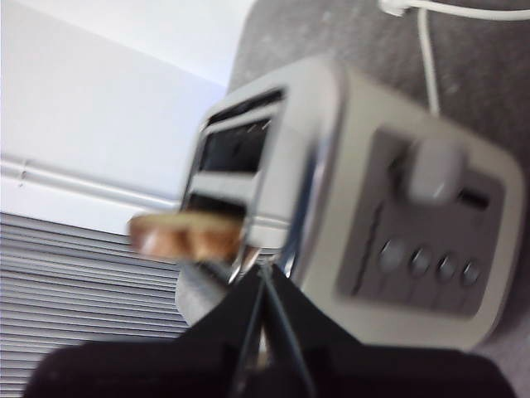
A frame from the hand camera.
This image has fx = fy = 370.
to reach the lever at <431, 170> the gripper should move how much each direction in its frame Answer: 7.5 centimetres to the right; 2.1 centimetres up; 5.3 centimetres forward
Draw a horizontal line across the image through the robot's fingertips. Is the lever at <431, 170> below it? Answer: no
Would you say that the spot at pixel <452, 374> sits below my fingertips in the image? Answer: yes
